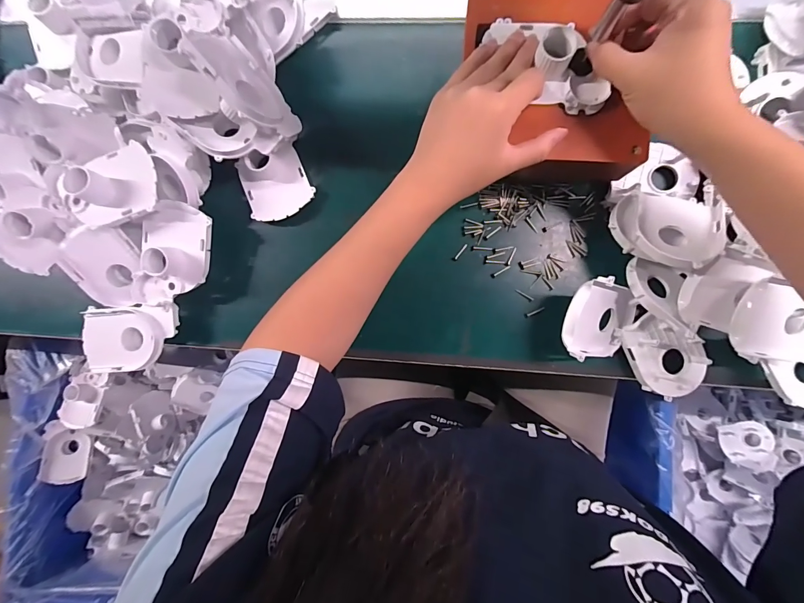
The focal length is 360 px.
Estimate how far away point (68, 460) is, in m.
0.597
